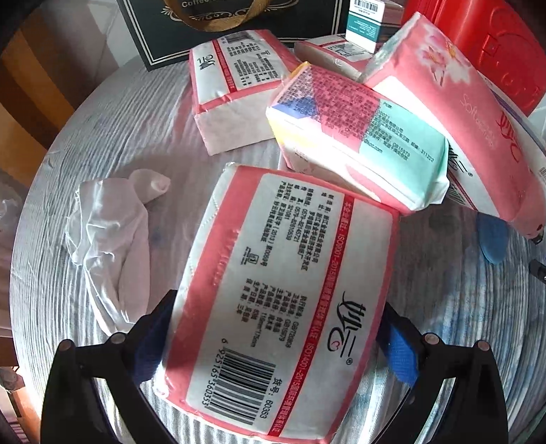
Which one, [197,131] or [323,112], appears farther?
[197,131]

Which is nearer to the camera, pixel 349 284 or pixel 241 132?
pixel 349 284

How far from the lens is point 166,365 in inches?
2.60

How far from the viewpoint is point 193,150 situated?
0.523 ft

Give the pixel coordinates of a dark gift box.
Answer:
[231, 23]

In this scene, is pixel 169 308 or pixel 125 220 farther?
pixel 125 220

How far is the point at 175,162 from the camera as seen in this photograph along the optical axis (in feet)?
0.51

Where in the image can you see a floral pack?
[460, 122]

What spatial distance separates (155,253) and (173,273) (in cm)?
2.0

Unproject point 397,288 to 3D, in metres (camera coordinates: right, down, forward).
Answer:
(0.081, 0.042, 0.119)

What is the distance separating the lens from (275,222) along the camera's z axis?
0.08 metres

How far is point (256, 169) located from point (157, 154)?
12.0 cm

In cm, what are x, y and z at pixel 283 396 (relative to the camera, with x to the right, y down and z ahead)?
(0.4, 6.5, 6.2)

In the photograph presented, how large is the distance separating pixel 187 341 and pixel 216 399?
0.03 meters

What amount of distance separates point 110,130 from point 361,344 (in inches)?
11.37

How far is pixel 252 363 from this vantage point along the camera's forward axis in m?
0.07

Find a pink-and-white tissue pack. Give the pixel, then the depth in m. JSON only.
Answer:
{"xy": [273, 288], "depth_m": 0.076}

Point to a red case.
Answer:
[485, 37]

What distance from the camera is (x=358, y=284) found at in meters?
0.07

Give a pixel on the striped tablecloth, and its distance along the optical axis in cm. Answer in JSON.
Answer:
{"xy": [108, 132], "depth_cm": 17.9}

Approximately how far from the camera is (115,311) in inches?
4.03

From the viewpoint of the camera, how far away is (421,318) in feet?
0.36

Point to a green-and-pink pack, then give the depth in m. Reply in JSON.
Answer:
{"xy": [358, 140], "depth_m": 0.074}
